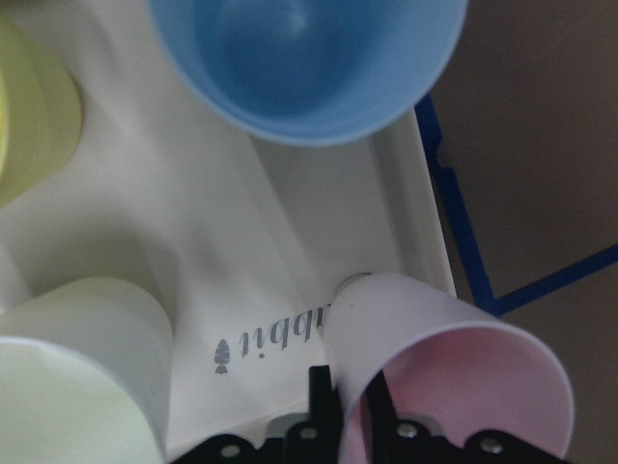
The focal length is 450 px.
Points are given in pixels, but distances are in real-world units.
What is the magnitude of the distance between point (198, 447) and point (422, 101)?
0.534 feet

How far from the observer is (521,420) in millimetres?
160

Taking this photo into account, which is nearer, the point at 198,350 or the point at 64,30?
the point at 64,30

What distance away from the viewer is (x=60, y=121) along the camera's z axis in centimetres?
14.4

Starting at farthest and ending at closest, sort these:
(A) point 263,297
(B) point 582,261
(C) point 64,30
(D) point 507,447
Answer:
(B) point 582,261 → (A) point 263,297 → (C) point 64,30 → (D) point 507,447

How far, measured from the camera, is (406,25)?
131 mm

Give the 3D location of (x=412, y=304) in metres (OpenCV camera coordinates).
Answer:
(0.035, 0.025, 0.157)

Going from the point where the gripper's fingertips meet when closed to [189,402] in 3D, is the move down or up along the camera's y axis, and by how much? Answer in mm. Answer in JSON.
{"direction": "down", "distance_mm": 22}

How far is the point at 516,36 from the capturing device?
0.200m

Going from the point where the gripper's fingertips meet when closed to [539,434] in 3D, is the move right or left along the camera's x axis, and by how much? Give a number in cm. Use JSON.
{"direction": "right", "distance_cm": 6.5}

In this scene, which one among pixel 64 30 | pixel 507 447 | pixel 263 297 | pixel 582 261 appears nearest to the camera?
pixel 507 447

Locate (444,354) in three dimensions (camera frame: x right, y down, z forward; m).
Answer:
(0.058, 0.053, 0.197)

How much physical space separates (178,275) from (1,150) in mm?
103

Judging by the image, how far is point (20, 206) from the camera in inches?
7.09

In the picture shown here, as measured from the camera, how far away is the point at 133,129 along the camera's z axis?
0.179m

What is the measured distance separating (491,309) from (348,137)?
0.156 meters

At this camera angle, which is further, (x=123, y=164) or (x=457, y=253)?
(x=457, y=253)

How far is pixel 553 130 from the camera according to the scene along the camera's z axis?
21.3cm

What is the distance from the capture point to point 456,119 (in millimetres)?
204

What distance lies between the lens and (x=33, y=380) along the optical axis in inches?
7.16

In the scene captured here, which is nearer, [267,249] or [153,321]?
[153,321]

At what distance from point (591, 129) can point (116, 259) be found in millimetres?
228

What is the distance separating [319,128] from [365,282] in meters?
0.086

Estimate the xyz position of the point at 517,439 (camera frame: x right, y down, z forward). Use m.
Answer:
(0.050, 0.050, 0.109)

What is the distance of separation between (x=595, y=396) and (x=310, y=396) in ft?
0.659

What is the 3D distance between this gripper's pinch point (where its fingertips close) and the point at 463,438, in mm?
56

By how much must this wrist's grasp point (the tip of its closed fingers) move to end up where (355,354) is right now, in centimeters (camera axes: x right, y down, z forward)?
(0.2, -1.8, -1.4)
